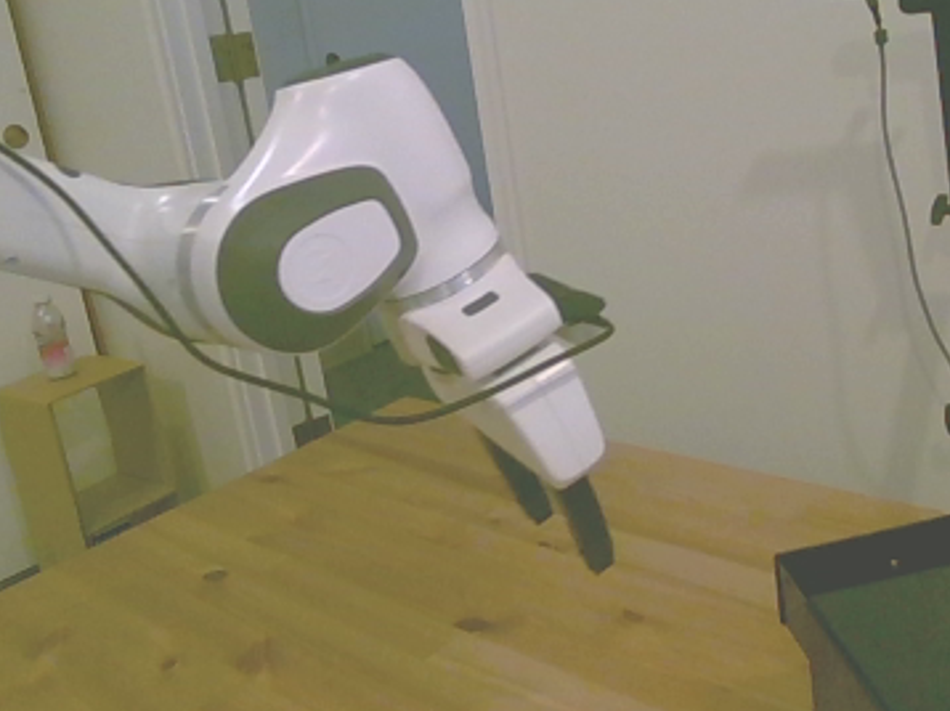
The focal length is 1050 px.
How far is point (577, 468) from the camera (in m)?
0.583
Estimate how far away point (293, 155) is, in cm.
54.0
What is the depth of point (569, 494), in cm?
63.2
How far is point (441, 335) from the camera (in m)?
0.585
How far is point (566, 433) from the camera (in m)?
0.577
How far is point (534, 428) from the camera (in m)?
0.570
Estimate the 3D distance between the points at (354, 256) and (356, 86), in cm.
9.3
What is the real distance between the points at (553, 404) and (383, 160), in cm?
16.1
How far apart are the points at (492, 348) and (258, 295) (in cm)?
12.6
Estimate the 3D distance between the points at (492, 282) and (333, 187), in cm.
11.5
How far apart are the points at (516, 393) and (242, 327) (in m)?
0.147
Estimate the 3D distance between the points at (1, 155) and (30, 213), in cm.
3.2
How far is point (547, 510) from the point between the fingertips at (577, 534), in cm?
4.0
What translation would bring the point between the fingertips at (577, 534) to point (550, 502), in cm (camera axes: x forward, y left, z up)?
3.3, 1.9, 1.5
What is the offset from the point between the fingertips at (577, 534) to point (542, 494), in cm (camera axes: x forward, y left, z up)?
2.9, 2.4, 2.1
